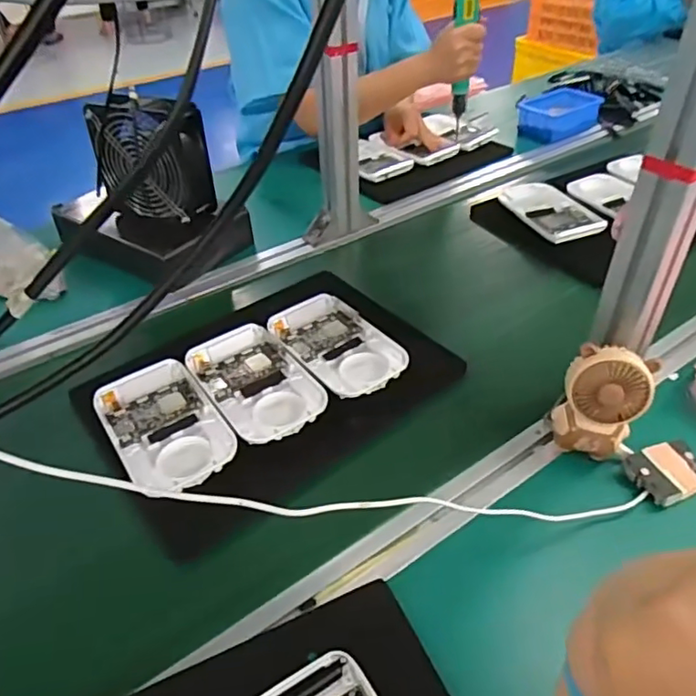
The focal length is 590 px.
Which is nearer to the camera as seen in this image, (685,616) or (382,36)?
(685,616)

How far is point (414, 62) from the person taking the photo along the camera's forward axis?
37.03 inches

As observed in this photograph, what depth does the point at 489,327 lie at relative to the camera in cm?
69.2

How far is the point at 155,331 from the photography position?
81.9cm

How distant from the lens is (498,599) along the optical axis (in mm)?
455

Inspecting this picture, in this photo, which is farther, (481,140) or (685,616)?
(481,140)

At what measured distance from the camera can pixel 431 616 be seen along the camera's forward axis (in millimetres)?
440

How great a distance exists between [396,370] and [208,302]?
14.97 inches

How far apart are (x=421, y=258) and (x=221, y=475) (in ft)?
1.403

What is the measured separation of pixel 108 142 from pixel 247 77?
36.2 cm

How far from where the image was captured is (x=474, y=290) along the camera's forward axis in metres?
0.746

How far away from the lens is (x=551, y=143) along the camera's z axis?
1.067 metres

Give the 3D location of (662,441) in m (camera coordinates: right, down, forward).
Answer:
(0.290, 0.086, 0.550)

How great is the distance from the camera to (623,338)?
20.24 inches

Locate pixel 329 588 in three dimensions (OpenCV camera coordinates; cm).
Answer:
(-1.4, 18.9, 46.7)

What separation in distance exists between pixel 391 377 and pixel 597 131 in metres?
0.734

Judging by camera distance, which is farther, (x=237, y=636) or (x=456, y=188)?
(x=456, y=188)

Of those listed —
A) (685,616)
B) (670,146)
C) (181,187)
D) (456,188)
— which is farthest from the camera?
(456,188)

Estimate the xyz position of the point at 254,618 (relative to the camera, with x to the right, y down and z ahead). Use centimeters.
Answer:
(-7.0, 20.4, 44.8)

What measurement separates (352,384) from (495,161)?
24.42 inches

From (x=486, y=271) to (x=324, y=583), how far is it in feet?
1.518

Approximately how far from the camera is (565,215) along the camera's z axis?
2.802ft

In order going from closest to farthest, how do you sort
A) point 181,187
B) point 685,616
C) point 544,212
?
1. point 685,616
2. point 181,187
3. point 544,212
